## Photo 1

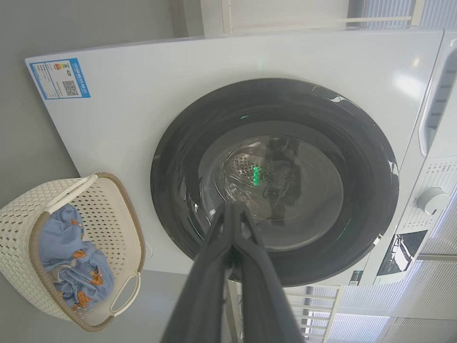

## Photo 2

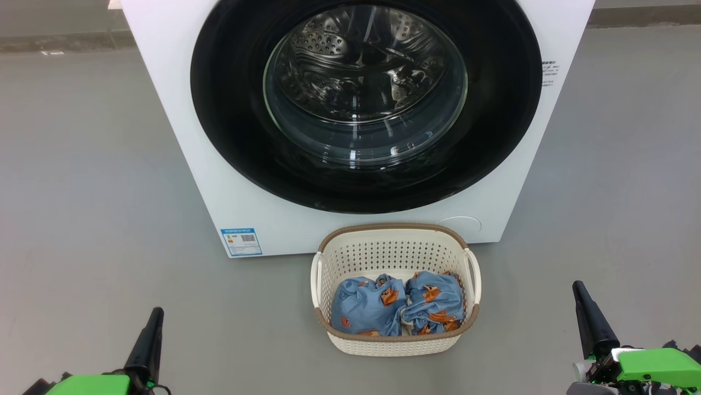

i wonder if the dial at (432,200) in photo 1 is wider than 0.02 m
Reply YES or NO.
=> YES
